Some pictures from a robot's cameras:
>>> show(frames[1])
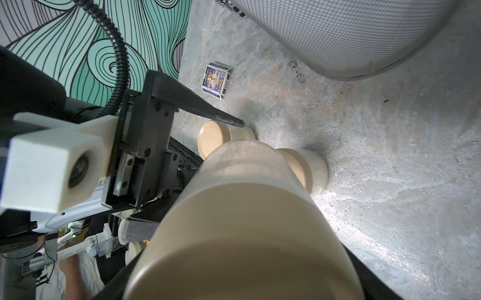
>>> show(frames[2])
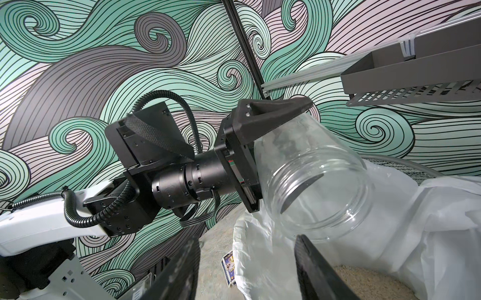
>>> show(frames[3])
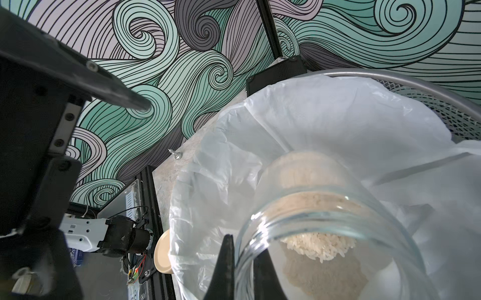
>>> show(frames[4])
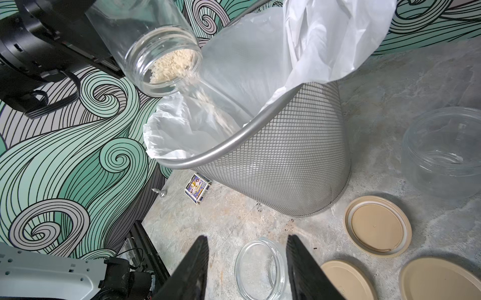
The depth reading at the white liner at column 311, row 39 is 120 millimetres.
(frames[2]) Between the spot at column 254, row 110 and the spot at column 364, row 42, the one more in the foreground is the spot at column 254, row 110.
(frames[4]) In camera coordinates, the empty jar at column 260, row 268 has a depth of 340 millimetres.
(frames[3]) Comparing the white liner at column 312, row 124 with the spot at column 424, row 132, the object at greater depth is the white liner at column 312, row 124.
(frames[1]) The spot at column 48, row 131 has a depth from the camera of 85 millimetres.
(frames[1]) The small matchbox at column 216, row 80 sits 486 millimetres from the camera.
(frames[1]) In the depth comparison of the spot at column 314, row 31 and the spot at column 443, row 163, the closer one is the spot at column 314, row 31.
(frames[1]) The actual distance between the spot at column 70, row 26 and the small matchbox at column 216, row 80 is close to 409 millimetres.
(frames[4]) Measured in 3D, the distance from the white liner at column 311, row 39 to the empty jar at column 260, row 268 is 370 millimetres.
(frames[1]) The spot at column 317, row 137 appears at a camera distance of 316 millimetres.
